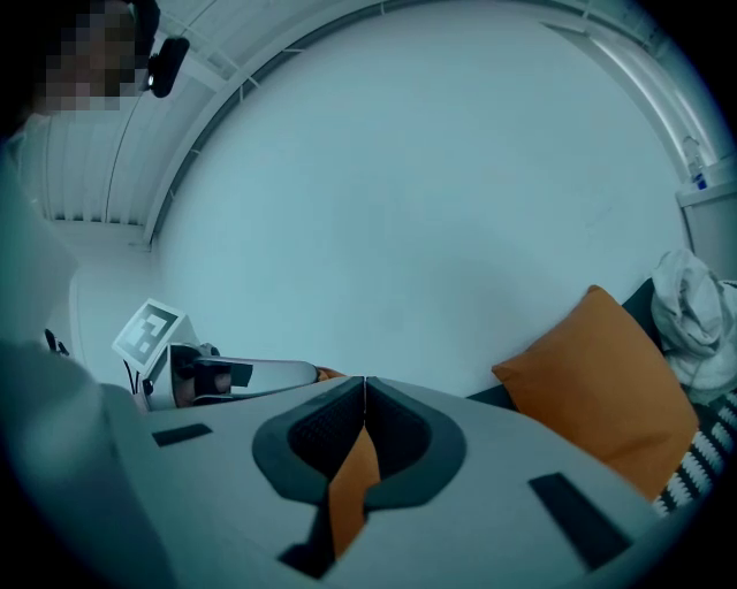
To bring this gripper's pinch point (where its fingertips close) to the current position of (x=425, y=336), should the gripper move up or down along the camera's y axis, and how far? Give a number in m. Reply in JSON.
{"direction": "down", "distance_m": 0.065}

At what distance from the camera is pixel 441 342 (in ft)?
1.414

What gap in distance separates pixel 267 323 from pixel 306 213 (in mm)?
437

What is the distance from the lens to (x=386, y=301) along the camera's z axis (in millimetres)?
471

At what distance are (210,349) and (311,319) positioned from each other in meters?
0.406

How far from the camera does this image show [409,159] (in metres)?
0.422

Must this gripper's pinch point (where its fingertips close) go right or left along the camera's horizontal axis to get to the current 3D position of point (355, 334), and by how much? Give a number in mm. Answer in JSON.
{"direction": "left", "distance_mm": 33}

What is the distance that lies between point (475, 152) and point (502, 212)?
19.2 centimetres

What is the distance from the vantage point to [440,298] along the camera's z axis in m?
0.427

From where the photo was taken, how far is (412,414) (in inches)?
2.52

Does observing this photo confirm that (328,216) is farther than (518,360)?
Yes

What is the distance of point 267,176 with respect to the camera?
584mm

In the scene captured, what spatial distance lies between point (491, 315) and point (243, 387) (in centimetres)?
49.5

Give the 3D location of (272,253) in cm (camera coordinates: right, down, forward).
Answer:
(-35.6, -14.2, 58.7)

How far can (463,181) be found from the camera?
385 millimetres

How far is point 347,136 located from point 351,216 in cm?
31.0

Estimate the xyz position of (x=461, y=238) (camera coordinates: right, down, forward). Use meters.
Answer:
(0.234, -0.136, 0.401)

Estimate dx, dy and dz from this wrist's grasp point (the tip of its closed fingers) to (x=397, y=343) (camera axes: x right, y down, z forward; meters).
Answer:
(0.087, 0.089, 0.361)

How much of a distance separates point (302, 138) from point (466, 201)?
648 millimetres

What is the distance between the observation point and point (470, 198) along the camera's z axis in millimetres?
384

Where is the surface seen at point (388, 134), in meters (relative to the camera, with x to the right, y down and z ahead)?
(0.062, -0.496, 0.432)

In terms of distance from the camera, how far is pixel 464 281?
1.330ft

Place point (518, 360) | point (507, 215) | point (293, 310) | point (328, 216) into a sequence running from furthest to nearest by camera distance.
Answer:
point (293, 310) > point (328, 216) > point (507, 215) > point (518, 360)

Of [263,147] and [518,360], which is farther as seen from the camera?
[263,147]

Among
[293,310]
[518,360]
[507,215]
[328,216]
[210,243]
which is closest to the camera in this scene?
[518,360]

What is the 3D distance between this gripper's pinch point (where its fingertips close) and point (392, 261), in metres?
0.385

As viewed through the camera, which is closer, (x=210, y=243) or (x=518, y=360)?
(x=518, y=360)
